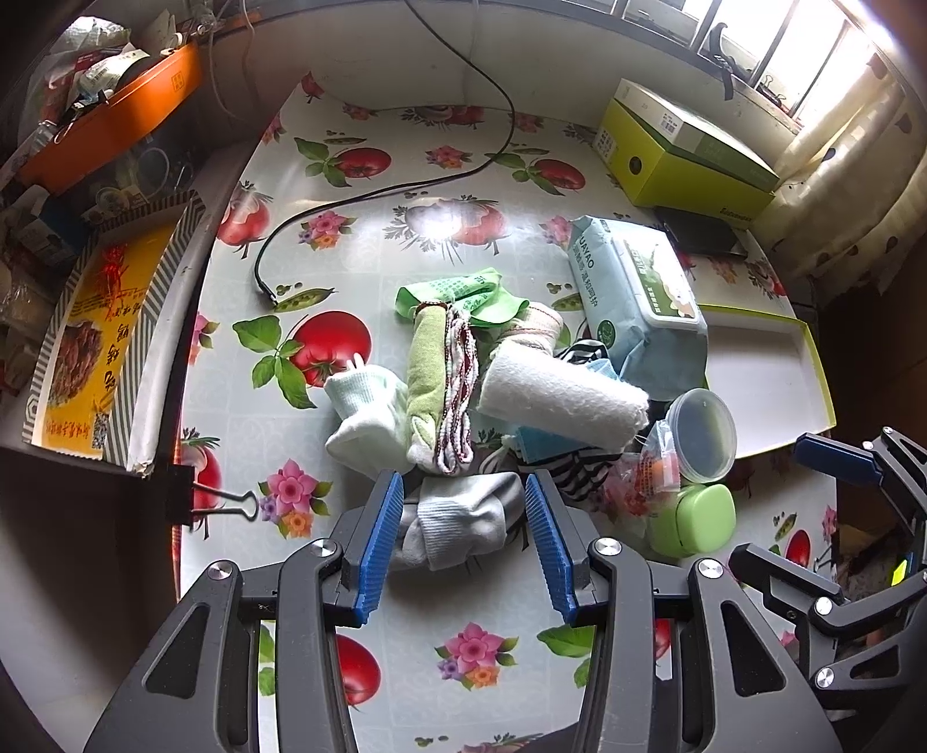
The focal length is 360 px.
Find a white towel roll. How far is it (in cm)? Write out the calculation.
Position in the image: (529, 388)
Opposite edges: (556, 433), (576, 365)
Span in pixels = √((576 - 556)² + (433 - 365)²) = 71 px
Real span ≈ 4.4 cm
Distance = focal length · real span / span in pixels = 360 · 4.4 / 71 = 22.3 cm
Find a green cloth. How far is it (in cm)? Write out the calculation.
Position in the image: (426, 354)
Opposite edges: (407, 387), (444, 387)
Span in pixels = 444 - 407 = 37 px
Real span ≈ 2.3 cm
Distance = focal length · real span / span in pixels = 360 · 2.3 / 37 = 22.4 cm
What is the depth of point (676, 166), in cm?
31.3
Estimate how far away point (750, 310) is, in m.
0.303
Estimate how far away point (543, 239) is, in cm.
33.5
